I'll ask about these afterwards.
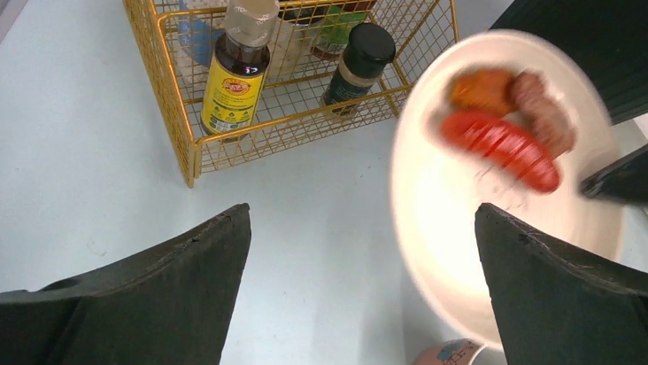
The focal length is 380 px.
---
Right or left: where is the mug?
Right

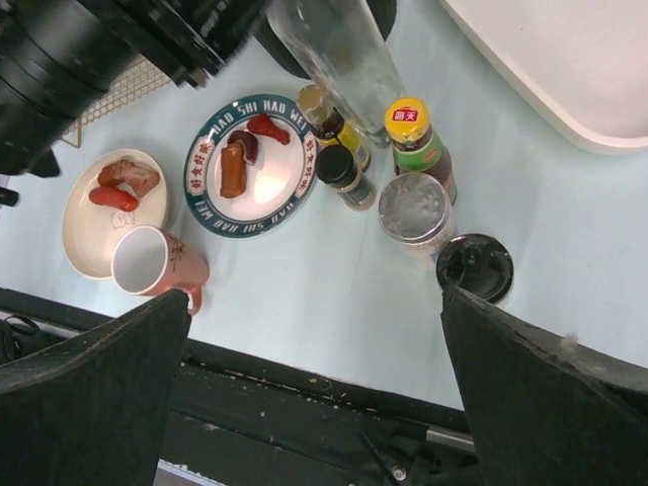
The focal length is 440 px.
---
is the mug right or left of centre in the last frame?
Left

